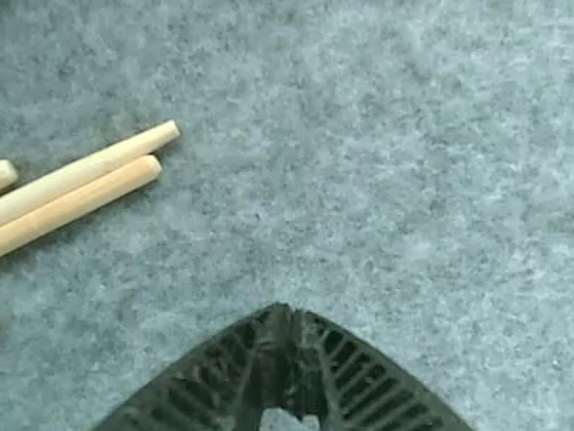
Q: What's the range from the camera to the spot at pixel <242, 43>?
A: 5.8 in.
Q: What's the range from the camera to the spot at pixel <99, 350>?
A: 5.6 in.
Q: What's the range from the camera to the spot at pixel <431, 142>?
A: 5.6 in.
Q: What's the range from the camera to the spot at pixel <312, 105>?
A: 5.7 in.
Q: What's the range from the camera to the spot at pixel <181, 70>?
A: 5.9 in.
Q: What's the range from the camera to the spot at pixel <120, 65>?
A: 5.9 in.
